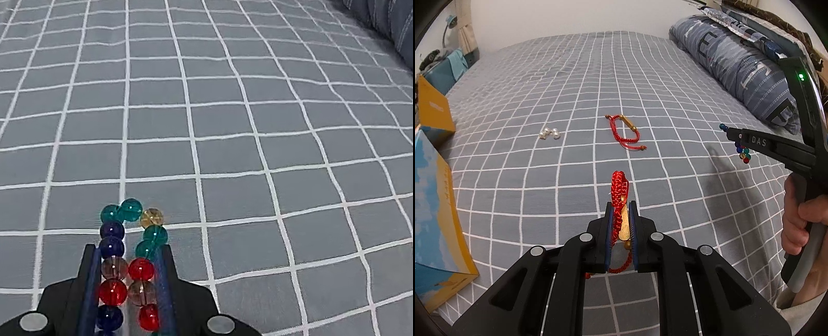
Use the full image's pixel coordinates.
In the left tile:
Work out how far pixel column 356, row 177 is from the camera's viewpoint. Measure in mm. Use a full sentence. Along the camera's viewing axis, pixel column 356, row 177 is 245 mm out.
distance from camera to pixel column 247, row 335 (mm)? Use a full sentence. The z-distance from the camera to pixel column 247, row 335 is 74 mm.
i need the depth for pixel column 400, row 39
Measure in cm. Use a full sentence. Pixel column 400, row 39 lies at roughly 38.7 cm from the camera.
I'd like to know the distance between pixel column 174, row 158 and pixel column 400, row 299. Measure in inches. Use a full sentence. Measured in 3D, the distance from pixel column 174, row 158 to pixel column 400, row 299 is 7.2 in.
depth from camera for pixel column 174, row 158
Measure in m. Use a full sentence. Looking through the camera, pixel column 174, row 158 is about 0.240 m away.
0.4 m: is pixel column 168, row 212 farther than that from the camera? no
